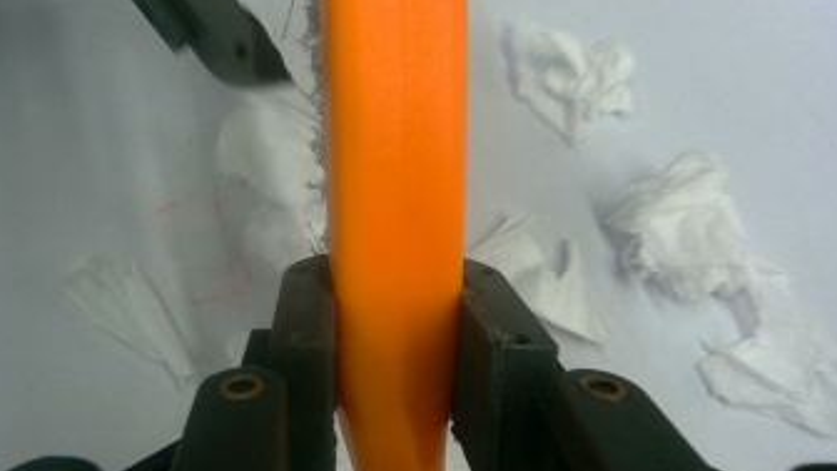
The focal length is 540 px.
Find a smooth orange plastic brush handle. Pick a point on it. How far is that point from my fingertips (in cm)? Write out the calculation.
Where the fingertips would meet: pixel (383, 302), depth ≈ 11.2 cm
Smooth orange plastic brush handle: pixel (394, 13), depth ≈ 7.8 cm
Ahead = object depth - fingertip depth = 7.8 - 11.2 = -3.4 cm
Right of the fingertips ≈ -0.1 cm
Down from the fingertips ≈ -4.4 cm
Distance = √(ahead² + right² + down²) = √((-3.4)² + (-0.1)² + (-4.4)²) = 5.6 cm
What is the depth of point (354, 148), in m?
0.083
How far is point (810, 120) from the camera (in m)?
0.259
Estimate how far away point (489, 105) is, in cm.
24.9
